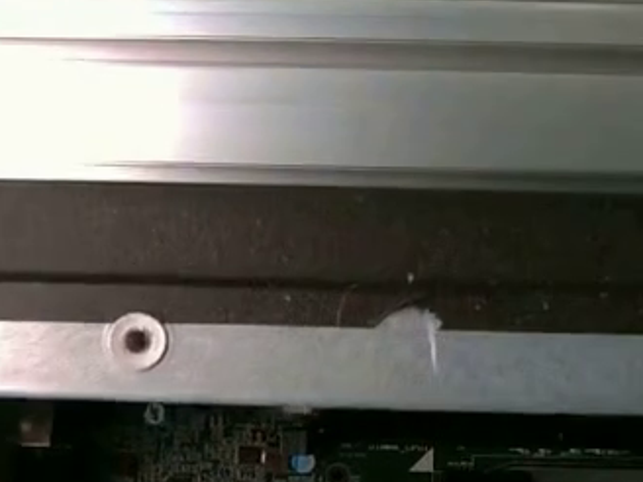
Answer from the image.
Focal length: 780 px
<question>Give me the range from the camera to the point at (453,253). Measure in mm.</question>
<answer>66 millimetres</answer>
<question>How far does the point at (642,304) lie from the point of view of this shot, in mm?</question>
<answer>64 millimetres</answer>
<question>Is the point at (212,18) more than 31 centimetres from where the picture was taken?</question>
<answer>No</answer>
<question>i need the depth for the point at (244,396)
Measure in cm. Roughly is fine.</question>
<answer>7 centimetres</answer>
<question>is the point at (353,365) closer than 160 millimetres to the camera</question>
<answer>Yes</answer>
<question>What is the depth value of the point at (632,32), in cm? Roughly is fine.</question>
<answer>21 centimetres</answer>
